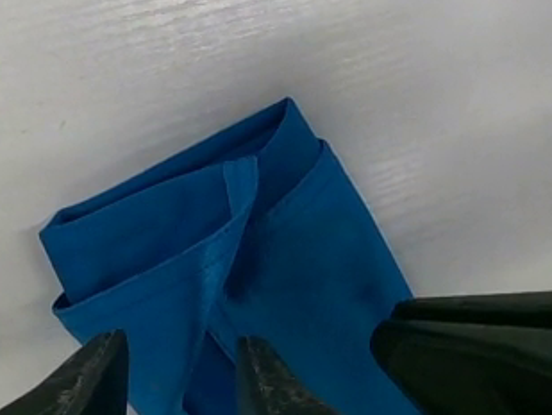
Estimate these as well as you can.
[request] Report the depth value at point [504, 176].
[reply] Roughly 23.4 centimetres
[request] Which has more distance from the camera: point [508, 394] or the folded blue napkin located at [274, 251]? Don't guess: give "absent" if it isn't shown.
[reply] The folded blue napkin located at [274, 251]
